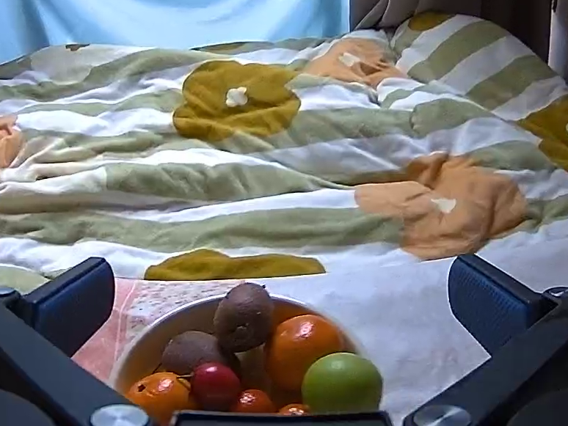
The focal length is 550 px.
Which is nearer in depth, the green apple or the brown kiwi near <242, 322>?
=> the green apple
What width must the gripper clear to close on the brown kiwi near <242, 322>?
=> 4.4 centimetres
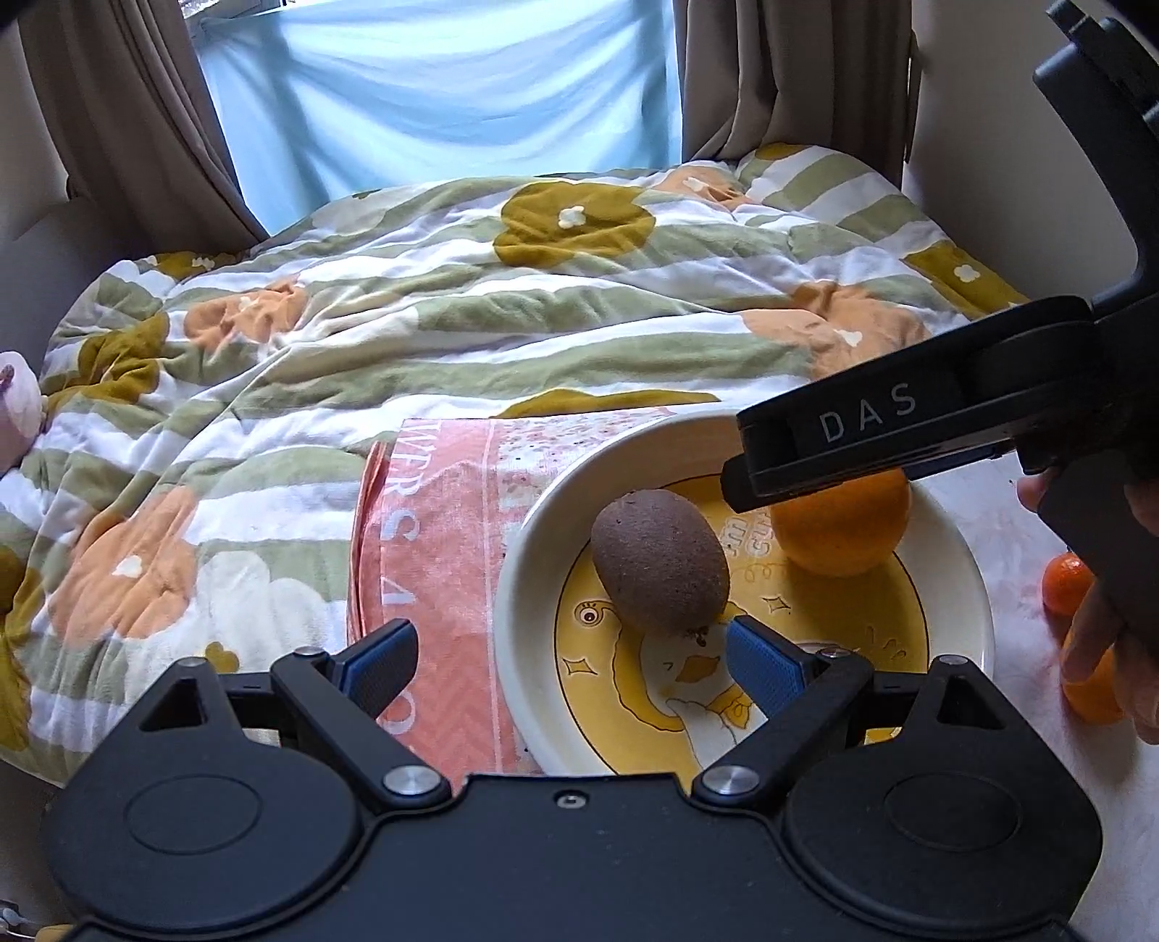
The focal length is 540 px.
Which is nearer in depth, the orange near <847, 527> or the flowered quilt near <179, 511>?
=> the orange
